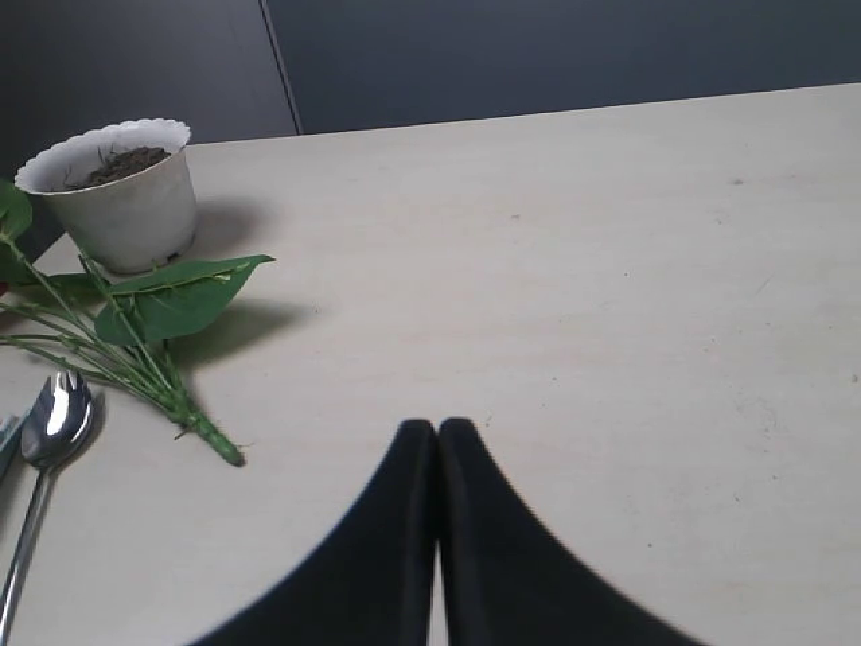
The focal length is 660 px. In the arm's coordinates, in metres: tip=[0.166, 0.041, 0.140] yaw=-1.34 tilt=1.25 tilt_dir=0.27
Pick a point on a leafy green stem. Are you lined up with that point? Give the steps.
Leafy green stem: at (162, 316)
Going straight down, the gripper lands: below the picture
Error right in the picture ≈ -0.194 m
Error up in the picture ≈ 0.251 m
Picture right, in the arm's axes = (cos(yaw), sin(yaw)) = (cos(-1.34), sin(-1.34)) = (0.229, -0.973)
Picture up, in the arm's axes = (-sin(yaw), cos(yaw)) = (0.973, 0.229)
Move = error right × picture right + error up × picture up = -0.194 × (0.229, -0.973) + 0.251 × (0.973, 0.229) = (0.200, 0.246) m
Target = tip + move = (0.166, 0.041) + (0.200, 0.246) = (0.366, 0.287) m
Length of the move = √(0.200² + 0.246²) = 0.317 m
Lined up (within 0.02 m)? 0.317 ≥ 0.02, so no
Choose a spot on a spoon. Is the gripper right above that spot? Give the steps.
Spoon: at (47, 431)
Going straight down, the gripper lands: below the picture
Error right in the picture ≈ -0.244 m
Error up in the picture ≈ 0.177 m
Picture right, in the arm's axes = (cos(yaw), sin(yaw)) = (cos(-1.34), sin(-1.34)) = (0.229, -0.973)
Picture up, in the arm's axes = (-sin(yaw), cos(yaw)) = (0.973, 0.229)
Move = error right × picture right + error up × picture up = -0.244 × (0.229, -0.973) + 0.177 × (0.973, 0.229) = (0.116, 0.278) m
Target = tip + move = (0.166, 0.041) + (0.116, 0.278) = (0.282, 0.319) m
Length of the move = √(0.116² + 0.278²) = 0.301 m
Lined up (within 0.02 m)? 0.301 ≥ 0.02, so no
